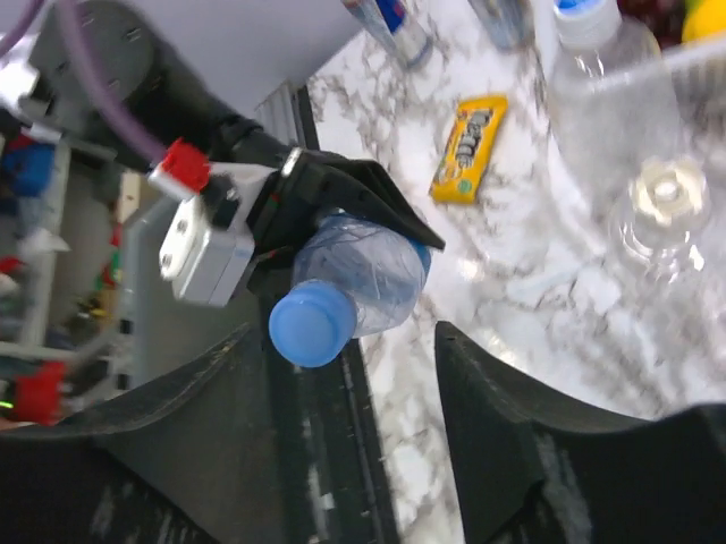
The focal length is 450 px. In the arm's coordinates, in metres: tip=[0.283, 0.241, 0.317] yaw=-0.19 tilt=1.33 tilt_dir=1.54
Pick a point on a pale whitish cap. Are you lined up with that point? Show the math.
Pale whitish cap: at (588, 23)
Going straight down, the gripper lands at: (561, 411)
Offset right in the picture ≈ 0.094 m
Offset up in the picture ≈ 0.176 m
Picture right, in the arm's axes = (cos(yaw), sin(yaw)) = (cos(-0.19), sin(-0.19)) = (0.982, -0.189)
Picture up, in the arm's axes = (-sin(yaw), cos(yaw)) = (0.189, 0.982)
Move = offset right × picture right + offset up × picture up = 0.094 × (0.982, -0.189) + 0.176 × (0.189, 0.982) = (0.126, 0.155) m
Goal = tip + move = (0.283, 0.241) + (0.126, 0.155) = (0.409, 0.396) m
Length of the move = √(0.126² + 0.155²) = 0.200 m
Lined up (within 0.02 m)? 0.200 ≥ 0.02, so no
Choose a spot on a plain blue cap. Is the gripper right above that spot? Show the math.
Plain blue cap: at (313, 320)
Going straight down, the gripper lands at: (561, 411)
Offset right in the picture ≈ -0.025 m
Offset up in the picture ≈ 0.013 m
Picture right, in the arm's axes = (cos(yaw), sin(yaw)) = (cos(-0.19), sin(-0.19)) = (0.982, -0.189)
Picture up, in the arm's axes = (-sin(yaw), cos(yaw)) = (0.189, 0.982)
Move = offset right × picture right + offset up × picture up = -0.025 × (0.982, -0.189) + 0.013 × (0.189, 0.982) = (-0.022, 0.017) m
Goal = tip + move = (0.283, 0.241) + (-0.022, 0.017) = (0.261, 0.258) m
Length of the move = √((-0.022)² + 0.017²) = 0.028 m
Lined up (within 0.02 m)? 0.028 ≥ 0.02, so no
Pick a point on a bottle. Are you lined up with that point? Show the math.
Bottle: at (359, 274)
Going straight down, the gripper lands at: (561, 411)
Offset right in the picture ≈ -0.039 m
Offset up in the picture ≈ 0.053 m
Picture right, in the arm's axes = (cos(yaw), sin(yaw)) = (cos(-0.19), sin(-0.19)) = (0.982, -0.189)
Picture up, in the arm's axes = (-sin(yaw), cos(yaw)) = (0.189, 0.982)
Move = offset right × picture right + offset up × picture up = -0.039 × (0.982, -0.189) + 0.053 × (0.189, 0.982) = (-0.028, 0.059) m
Goal = tip + move = (0.283, 0.241) + (-0.028, 0.059) = (0.255, 0.300) m
Length of the move = √((-0.028)² + 0.059²) = 0.065 m
Lined up (within 0.02 m)? 0.065 ≥ 0.02, so no
